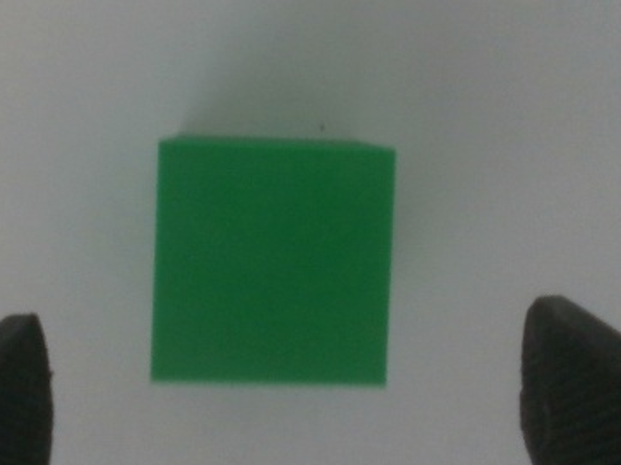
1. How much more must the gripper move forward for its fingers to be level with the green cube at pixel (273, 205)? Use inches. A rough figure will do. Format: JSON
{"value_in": 2}
